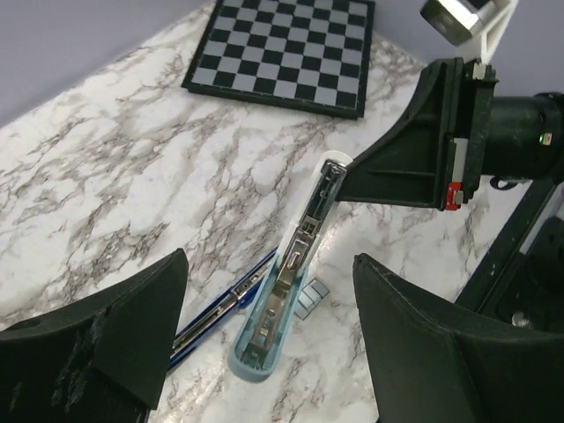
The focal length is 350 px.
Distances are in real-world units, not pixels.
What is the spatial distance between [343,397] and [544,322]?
290 mm

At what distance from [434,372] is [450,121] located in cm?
20.2

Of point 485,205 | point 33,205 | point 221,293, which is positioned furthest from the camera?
point 485,205

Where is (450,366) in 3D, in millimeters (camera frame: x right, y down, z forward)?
(31, 28, 63)

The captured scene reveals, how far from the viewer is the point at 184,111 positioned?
59.2 cm

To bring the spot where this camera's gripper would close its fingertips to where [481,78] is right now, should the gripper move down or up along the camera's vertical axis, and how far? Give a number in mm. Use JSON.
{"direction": "up", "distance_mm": 102}

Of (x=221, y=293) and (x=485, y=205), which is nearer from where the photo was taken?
(x=221, y=293)

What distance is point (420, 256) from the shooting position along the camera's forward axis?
0.501 m

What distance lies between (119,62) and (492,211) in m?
0.698

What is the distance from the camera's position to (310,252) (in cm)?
26.2

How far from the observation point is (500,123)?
22.7 cm

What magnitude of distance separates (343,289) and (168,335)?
378 millimetres

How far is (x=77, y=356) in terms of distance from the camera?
68 mm

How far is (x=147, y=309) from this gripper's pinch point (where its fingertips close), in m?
0.058

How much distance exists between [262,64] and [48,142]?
380 millimetres

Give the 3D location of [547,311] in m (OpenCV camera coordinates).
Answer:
(0.358, 0.130, 0.463)

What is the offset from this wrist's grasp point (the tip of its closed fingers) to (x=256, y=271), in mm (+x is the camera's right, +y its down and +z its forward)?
(-31, 55, 306)

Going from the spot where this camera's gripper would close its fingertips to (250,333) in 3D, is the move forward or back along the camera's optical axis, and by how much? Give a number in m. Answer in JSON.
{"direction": "forward", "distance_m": 0.059}

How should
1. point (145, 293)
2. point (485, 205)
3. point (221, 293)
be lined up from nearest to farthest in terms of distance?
point (145, 293)
point (221, 293)
point (485, 205)

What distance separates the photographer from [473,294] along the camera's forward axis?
48.1cm

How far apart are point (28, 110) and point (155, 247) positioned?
34.6 centimetres

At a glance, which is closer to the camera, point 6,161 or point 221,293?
point 221,293

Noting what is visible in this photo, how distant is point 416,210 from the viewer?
53.3 cm

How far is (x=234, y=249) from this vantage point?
491mm

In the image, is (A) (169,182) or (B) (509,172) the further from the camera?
(A) (169,182)

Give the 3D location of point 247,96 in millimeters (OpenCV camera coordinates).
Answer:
(-64, -204, 590)

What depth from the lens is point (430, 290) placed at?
480 mm
